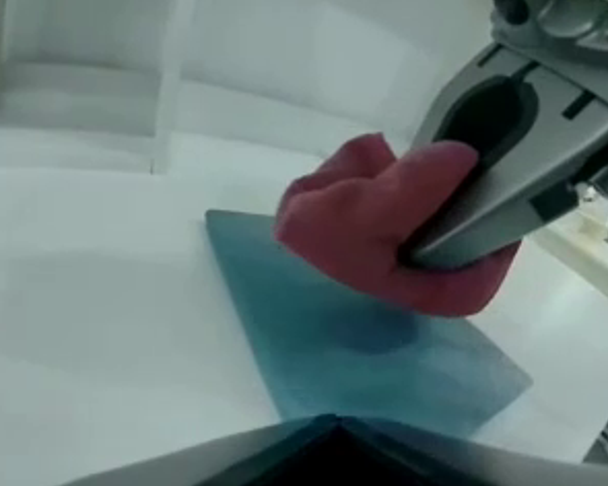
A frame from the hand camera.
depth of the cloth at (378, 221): 111 millimetres
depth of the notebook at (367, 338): 163 millimetres
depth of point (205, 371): 128 millimetres
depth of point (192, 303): 163 millimetres
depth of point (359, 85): 587 millimetres
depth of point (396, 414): 123 millimetres
